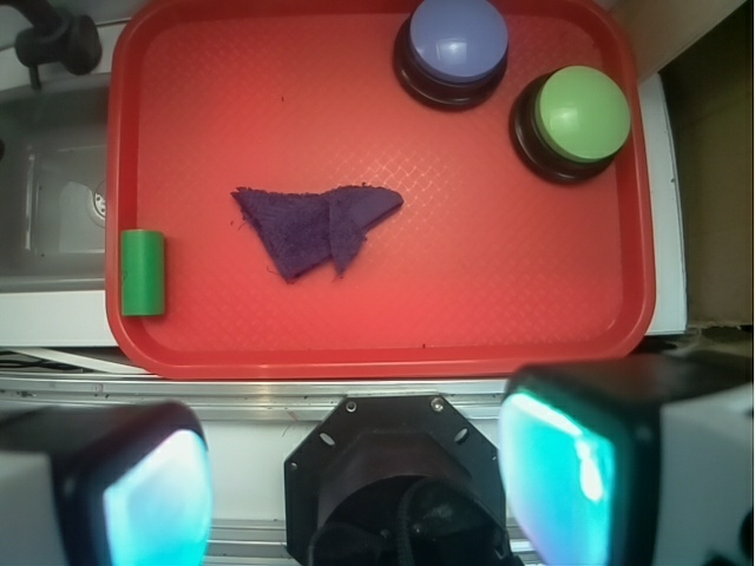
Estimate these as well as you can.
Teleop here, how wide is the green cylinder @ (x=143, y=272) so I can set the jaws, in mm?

28 mm

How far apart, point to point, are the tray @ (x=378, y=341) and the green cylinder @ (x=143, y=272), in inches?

6.8 in

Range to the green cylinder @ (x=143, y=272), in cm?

26.5 cm

